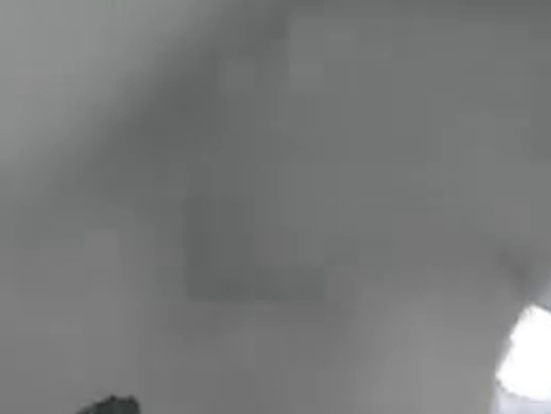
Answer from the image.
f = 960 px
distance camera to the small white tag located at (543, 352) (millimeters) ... 180
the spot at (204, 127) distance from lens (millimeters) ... 159
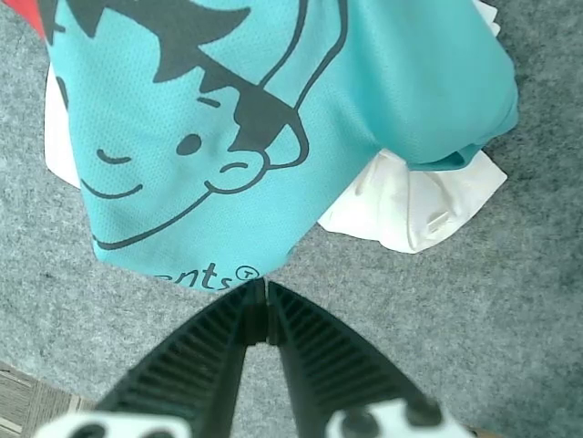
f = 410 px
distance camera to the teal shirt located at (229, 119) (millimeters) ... 143
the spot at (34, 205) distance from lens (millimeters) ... 274
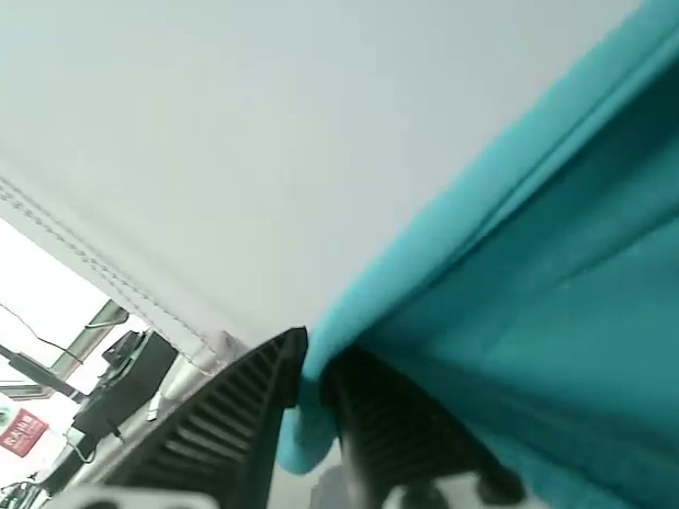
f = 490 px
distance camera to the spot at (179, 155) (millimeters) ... 548
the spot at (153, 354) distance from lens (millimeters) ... 754
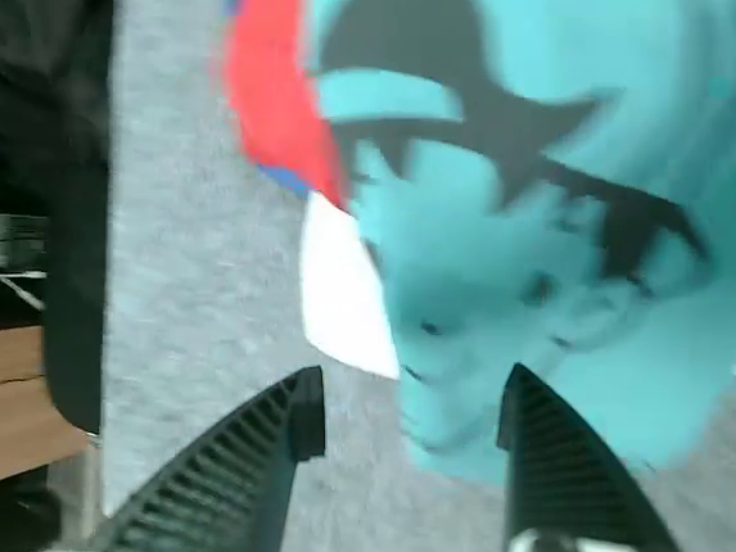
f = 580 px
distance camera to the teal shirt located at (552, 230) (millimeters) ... 128
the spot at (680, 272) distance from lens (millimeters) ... 151
